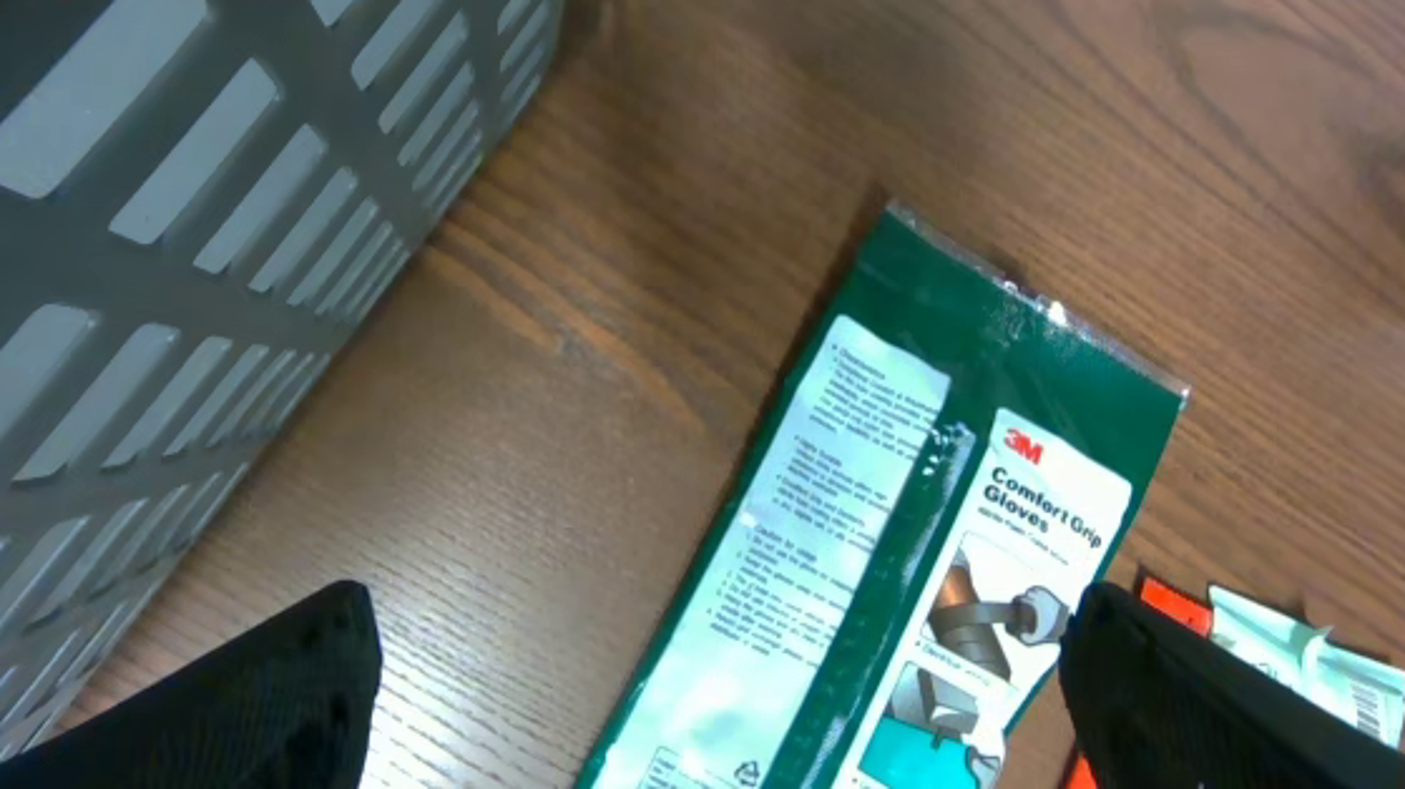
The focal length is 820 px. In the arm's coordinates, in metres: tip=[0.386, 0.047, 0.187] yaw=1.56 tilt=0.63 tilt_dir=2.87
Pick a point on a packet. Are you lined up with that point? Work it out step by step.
Packet: pixel (923, 521)
Where the gripper would land, going straight down: (611, 515)
Gap right in the image ≈ 0.106 m
Gap up in the image ≈ -0.001 m
Image right, in the arm's axes = (cos(yaw), sin(yaw)) = (cos(1.56), sin(1.56)) = (0.011, 1.000)
Image up, in the arm's axes = (-sin(yaw), cos(yaw)) = (-1.000, 0.011)
Move = gap right * image right + gap up * image up = 0.106 * (0.011, 1.000) + (-0.001) * (-1.000, 0.011) = (0.002, 0.106) m
New position = tip + move = (0.386, 0.047) + (0.002, 0.106) = (0.388, 0.153) m
Length of the move = sqrt(0.002^2 + 0.106^2) = 0.106 m
Lined up (within 0.02 m)? 0.106 >= 0.02, so no
